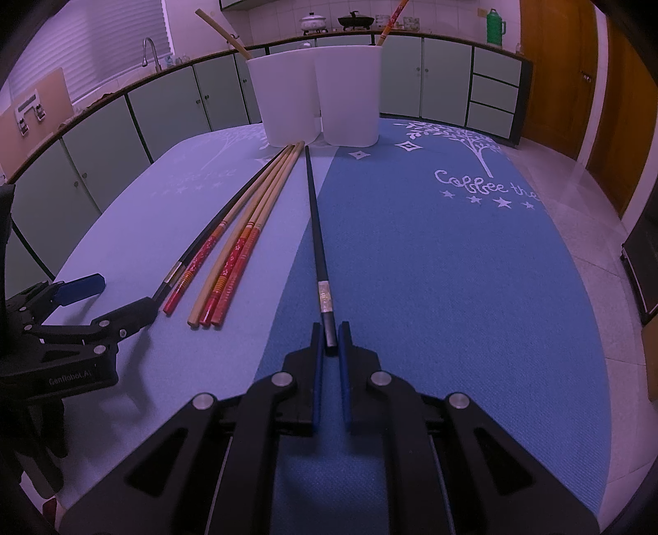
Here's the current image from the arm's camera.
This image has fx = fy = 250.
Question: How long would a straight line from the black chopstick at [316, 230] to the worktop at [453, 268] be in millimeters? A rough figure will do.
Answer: Roughly 95 mm in a straight line.

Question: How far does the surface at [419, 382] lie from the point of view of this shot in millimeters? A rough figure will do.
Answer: Somewhere near 105 mm.

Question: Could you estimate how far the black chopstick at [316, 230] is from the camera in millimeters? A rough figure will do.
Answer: About 172 mm.

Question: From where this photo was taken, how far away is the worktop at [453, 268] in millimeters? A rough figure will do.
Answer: I'd estimate 146 mm.

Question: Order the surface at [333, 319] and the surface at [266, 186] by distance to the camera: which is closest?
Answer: The surface at [333, 319] is in front.

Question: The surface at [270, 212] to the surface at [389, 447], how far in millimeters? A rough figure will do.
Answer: Best guess: 183 mm.

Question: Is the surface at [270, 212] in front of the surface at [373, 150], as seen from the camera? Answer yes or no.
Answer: Yes.

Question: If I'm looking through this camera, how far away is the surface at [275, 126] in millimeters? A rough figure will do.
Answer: 264 mm from the camera.

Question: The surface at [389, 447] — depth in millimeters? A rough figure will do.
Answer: I'd say 52 mm.

